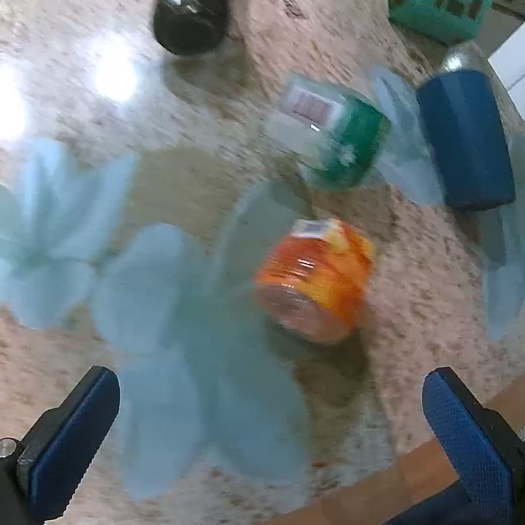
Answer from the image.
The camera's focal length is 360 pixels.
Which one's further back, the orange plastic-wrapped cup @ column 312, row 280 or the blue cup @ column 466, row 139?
blue cup
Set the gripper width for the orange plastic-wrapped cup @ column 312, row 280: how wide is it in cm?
6.2
